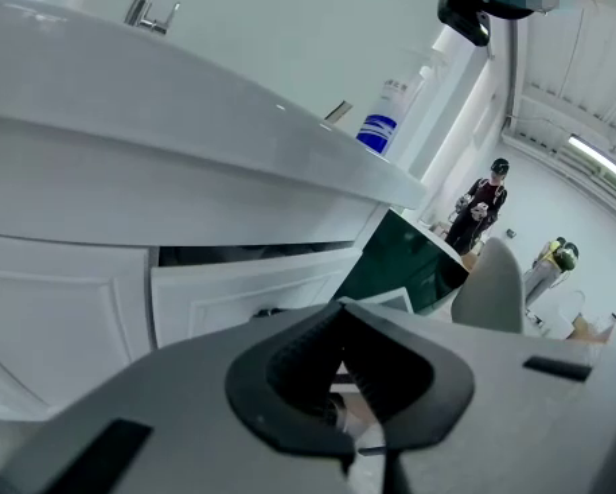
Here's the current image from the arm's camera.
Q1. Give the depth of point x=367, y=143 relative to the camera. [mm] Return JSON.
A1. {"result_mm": 291}

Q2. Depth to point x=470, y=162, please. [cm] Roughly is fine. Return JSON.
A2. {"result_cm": 228}

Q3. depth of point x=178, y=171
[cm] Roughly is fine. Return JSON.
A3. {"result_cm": 13}

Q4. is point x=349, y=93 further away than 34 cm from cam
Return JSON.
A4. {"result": true}

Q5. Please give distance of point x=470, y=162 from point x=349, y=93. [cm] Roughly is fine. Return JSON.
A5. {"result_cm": 273}

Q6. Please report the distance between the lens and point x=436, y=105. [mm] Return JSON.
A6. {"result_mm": 978}

